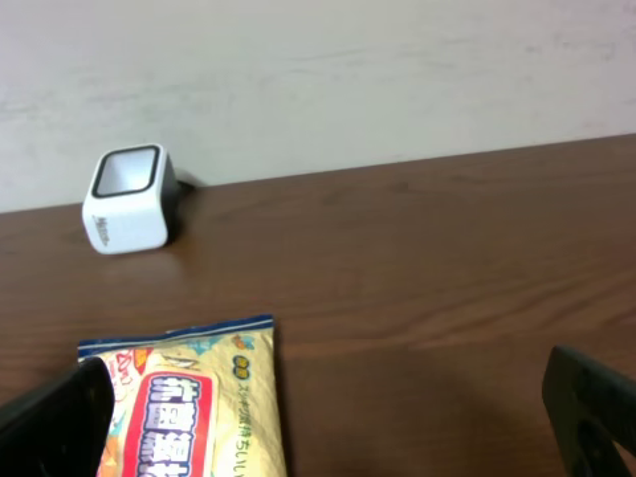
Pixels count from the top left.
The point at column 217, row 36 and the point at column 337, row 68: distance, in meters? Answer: Roughly 0.151 m.
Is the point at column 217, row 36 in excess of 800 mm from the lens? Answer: No.
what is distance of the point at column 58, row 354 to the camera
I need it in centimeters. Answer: Roughly 36.4 cm.
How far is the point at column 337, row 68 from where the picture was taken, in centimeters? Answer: Roughly 54.2 cm.
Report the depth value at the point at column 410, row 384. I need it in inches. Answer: Roughly 11.5 in.
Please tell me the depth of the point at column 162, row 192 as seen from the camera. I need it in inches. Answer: Roughly 19.0 in.
